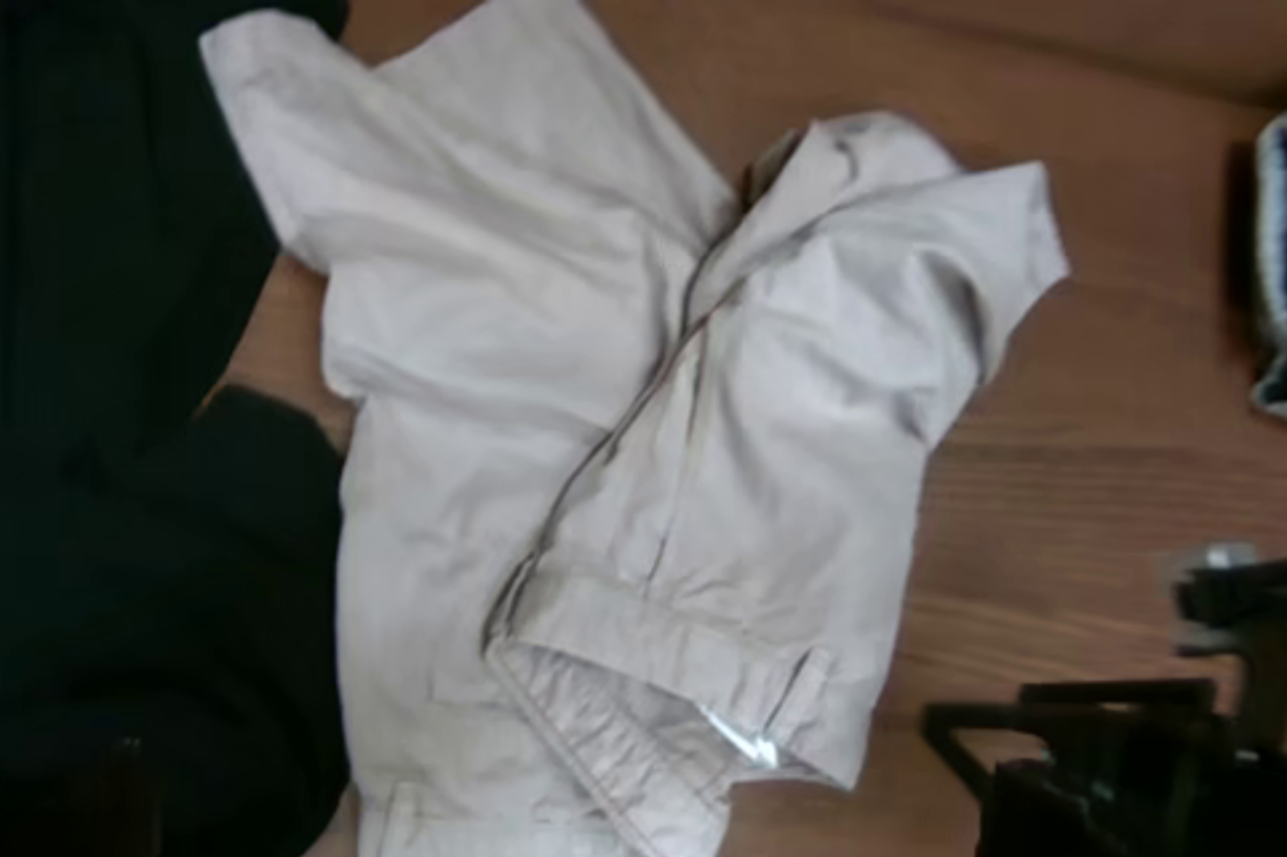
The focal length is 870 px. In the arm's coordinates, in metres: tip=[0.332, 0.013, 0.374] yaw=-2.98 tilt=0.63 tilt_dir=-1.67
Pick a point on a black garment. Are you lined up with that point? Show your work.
Black garment: at (28, 548)
Going straight down, the gripper lands at: (438, 645)
Error right in the image: about -0.192 m
Error up in the image: about 0.045 m
Image right, in the arm's axes = (cos(yaw), sin(yaw)) = (cos(-2.98), sin(-2.98)) = (-0.987, -0.161)
Image up, in the arm's axes = (-sin(yaw), cos(yaw)) = (0.161, -0.987)
Move = error right * image right + error up * image up = -0.192 * (-0.987, -0.161) + 0.045 * (0.161, -0.987) = (0.197, -0.014) m
Target = tip + move = (0.332, 0.013) + (0.197, -0.014) = (0.529, -0.001) m
Distance to move = sqrt(0.197^2 + (-0.014)^2) = 0.197 m
Lined up (within 0.02 m)? 0.197 >= 0.02, so no
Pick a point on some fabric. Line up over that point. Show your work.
Fabric: at (663, 372)
Going straight down, the gripper lands at: (438, 645)
Error right in the image: about 0.113 m
Error up in the image: about 0.148 m
Image right, in the arm's axes = (cos(yaw), sin(yaw)) = (cos(-2.98), sin(-2.98)) = (-0.987, -0.161)
Image up, in the arm's axes = (-sin(yaw), cos(yaw)) = (0.161, -0.987)
Move = error right * image right + error up * image up = 0.113 * (-0.987, -0.161) + 0.148 * (0.161, -0.987) = (-0.088, -0.164) m
Target = tip + move = (0.332, 0.013) + (-0.088, -0.164) = (0.244, -0.151) m
Distance to move = sqrt((-0.088)^2 + (-0.164)^2) = 0.186 m
Lined up before the move (within 0.02 m)? 0.186 >= 0.02, so no
